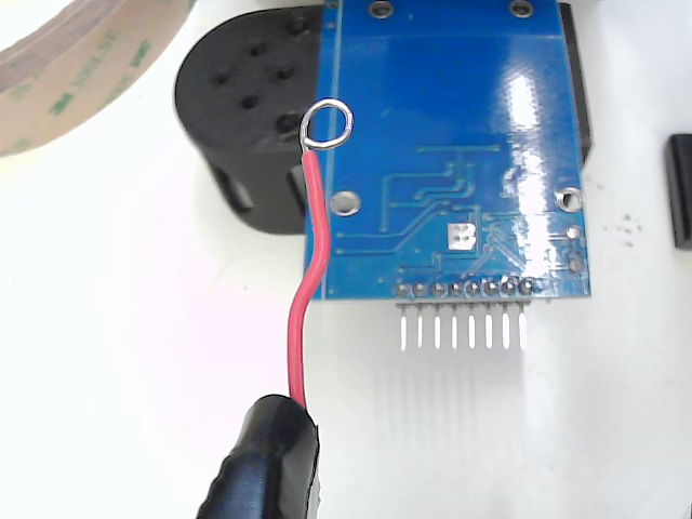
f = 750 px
* **camera depth of the spot at pixel (121, 290):** 31 cm
* **camera-to-spot at pixel (574, 430) distance:** 27 cm
* **distance from camera to the spot at pixel (613, 313):** 29 cm
* **the spot at pixel (556, 327) distance from viewpoint:** 29 cm
